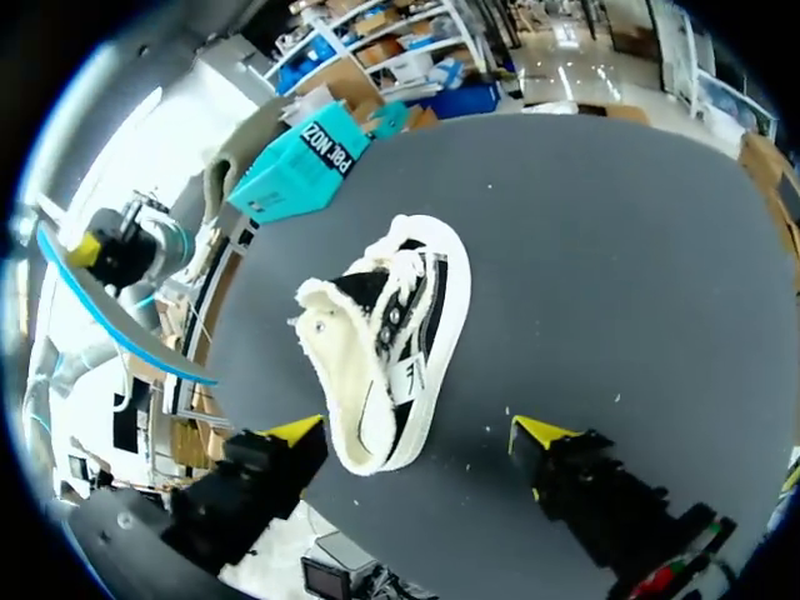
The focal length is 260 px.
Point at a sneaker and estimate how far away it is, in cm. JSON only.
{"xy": [379, 328], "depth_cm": 16.6}
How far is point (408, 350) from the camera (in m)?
0.203
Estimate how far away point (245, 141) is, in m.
1.146
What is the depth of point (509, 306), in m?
0.233
